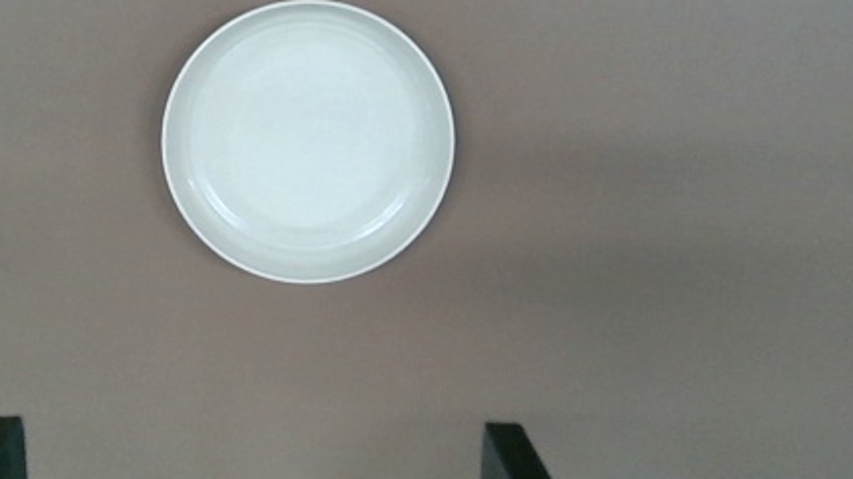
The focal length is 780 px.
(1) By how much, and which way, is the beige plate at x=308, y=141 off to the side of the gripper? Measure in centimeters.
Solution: right by 1.2 centimeters
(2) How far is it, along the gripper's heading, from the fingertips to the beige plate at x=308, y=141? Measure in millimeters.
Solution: 390 millimeters
